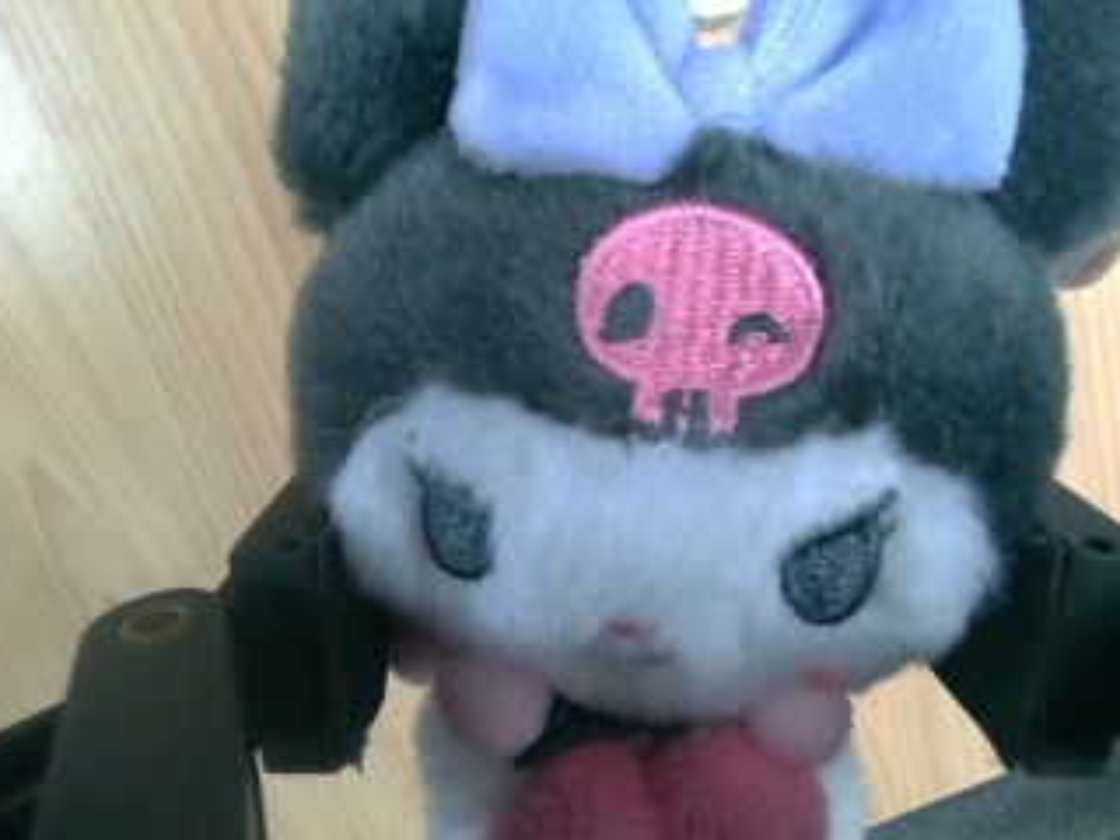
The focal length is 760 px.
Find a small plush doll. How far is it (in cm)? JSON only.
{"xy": [680, 383], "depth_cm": 5.9}
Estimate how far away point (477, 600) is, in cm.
6.9
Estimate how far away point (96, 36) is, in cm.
24.6
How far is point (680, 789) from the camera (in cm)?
6.8
